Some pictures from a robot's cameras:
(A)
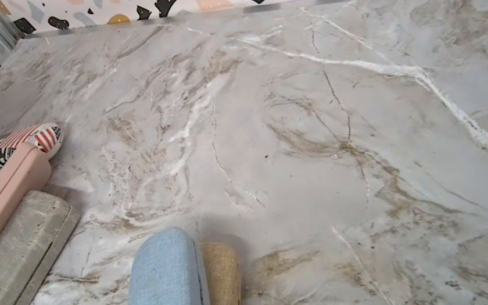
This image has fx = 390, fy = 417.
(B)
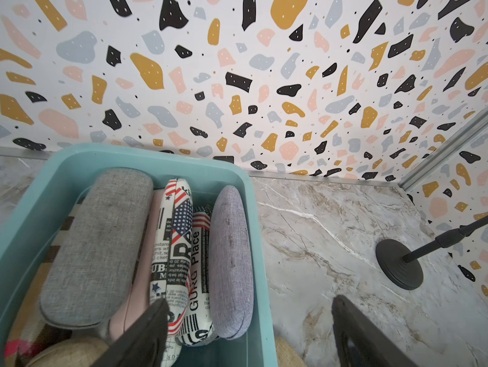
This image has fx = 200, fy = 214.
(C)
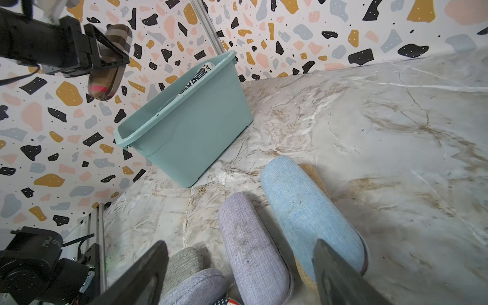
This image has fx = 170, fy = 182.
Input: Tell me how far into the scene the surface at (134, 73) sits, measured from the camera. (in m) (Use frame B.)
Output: 0.363
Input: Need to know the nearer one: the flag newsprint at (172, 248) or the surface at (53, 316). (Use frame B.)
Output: surface at (53, 316)
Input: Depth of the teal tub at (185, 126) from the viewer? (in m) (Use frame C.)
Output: 0.361
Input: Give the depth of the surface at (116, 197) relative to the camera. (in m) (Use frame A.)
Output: 0.418
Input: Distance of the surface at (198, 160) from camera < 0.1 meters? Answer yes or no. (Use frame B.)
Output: No
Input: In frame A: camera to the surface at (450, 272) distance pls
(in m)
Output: 0.283
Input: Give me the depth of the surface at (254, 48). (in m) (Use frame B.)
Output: 0.363
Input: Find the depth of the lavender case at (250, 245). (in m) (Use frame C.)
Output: 0.215
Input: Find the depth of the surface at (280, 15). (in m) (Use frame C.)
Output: 0.519
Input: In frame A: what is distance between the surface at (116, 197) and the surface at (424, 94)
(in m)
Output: 0.319
